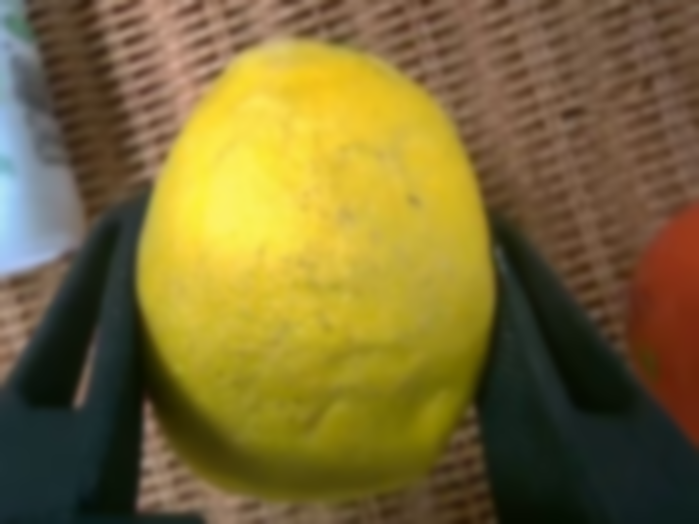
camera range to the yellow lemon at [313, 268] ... 86 mm
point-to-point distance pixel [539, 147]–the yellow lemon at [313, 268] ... 118 mm
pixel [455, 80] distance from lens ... 180 mm
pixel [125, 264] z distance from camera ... 101 mm
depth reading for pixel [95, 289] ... 100 mm
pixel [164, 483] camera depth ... 177 mm
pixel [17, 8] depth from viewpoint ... 143 mm
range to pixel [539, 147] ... 182 mm
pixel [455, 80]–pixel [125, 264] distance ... 117 mm
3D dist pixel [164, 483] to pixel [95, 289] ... 99 mm
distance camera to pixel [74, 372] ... 90 mm
